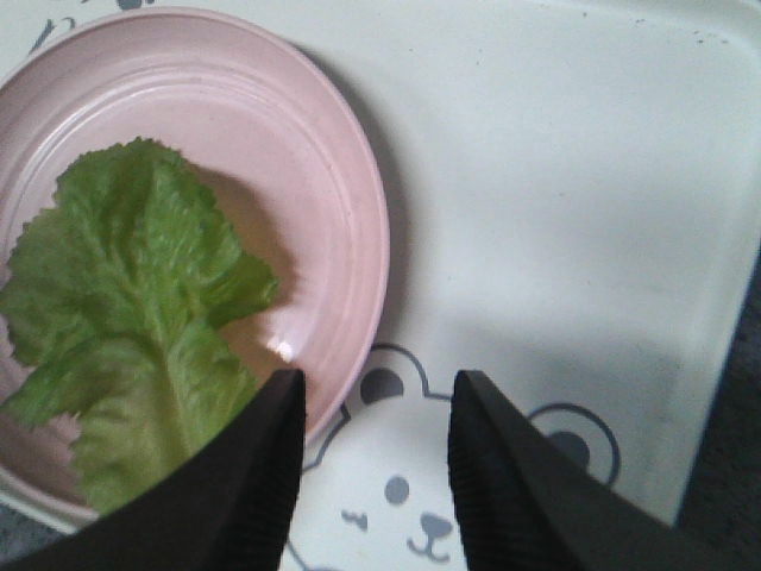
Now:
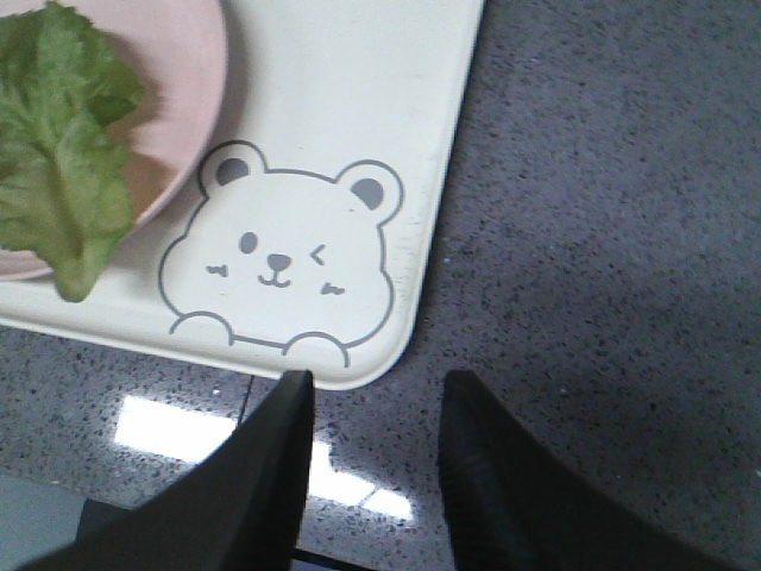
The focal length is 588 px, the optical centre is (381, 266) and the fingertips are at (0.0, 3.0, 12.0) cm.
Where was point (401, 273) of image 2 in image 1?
out of view
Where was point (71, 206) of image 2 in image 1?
[183, 444]
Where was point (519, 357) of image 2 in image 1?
out of view
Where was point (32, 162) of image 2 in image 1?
[138, 372]
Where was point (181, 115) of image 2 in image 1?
[321, 304]
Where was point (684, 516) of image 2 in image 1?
out of view
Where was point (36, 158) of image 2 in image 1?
[142, 365]
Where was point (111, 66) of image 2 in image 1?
[238, 262]
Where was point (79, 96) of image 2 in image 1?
[196, 293]
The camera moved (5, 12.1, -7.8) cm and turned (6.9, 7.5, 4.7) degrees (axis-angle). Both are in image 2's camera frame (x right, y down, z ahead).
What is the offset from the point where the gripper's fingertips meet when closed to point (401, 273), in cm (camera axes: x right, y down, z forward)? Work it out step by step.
Match in image 1: out of view, so can't triangulate
Depth ~ 27.2 cm
Right of the camera = (x - centre x) * depth / focal length = (401 - 381) * 27.2 / 588 = 0.9 cm
Down from the camera = (y - centre y) * depth / focal length = (273 - 266) * 27.2 / 588 = 0.3 cm
From the fingertips = (right, down, depth) - fingertips = (0.9, 0.3, 27.2) - (0.0, 3.0, 12.0) = (0.9, -2.7, 15.2) cm
Between the fingers? no
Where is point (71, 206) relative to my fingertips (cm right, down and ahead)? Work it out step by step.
Match in image 1: (183, 444)
Lens distortion: small
With the camera's turn undone = (183, 444) rotated by (-6.9, -7.5, -4.7) degrees = (101, 558)
Disparity in y = 558 - 206 = 352 px
Pixels from centre = 558 - 266 = 292 px
Depth = (focal length * move down - pixels from centre * move ahead) / disparity = (588 * 12.1 - 292 * (-7.8)) / 352 = (7114.8 - (-2277.6)) / 352 = 9392.4 / 352 = 26.7 cm
Right of the camera ~ -13.9 cm
Down from the camera ~ -2.7 cm
From the fingertips = (right, down, depth) - fingertips = (-13.9, -2.7, 26.7) - (0.0, 3.0, 12.0) = (-13.9, -5.7, 14.7) cm
Between the fingers? no
